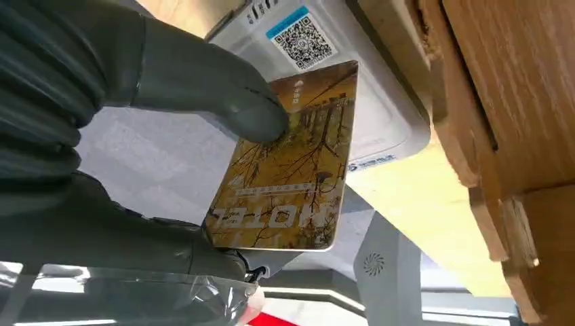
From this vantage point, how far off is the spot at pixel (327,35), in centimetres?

12.3

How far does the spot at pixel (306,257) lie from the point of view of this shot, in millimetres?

3332

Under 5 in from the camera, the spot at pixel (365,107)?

No.

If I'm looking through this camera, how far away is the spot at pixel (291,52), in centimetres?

13.4

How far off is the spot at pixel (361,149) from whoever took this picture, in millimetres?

187

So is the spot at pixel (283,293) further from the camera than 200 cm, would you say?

Yes.

